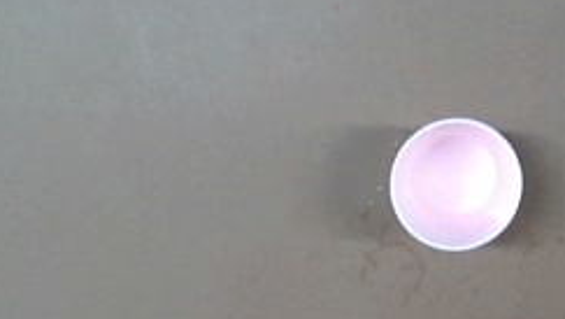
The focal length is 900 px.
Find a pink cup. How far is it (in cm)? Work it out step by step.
Pixel: (454, 175)
Edge pixels: (456, 119), (456, 250)
Apparent size = 250 − 119 = 131 px
Real size ≈ 8.3 cm
Distance from the camera = focal length × real size ÷ apparent size = 900 × 8.3 ÷ 131 = 57.0 cm
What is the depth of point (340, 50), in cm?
59.5
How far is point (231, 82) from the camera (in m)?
0.60
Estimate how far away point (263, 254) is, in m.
0.62
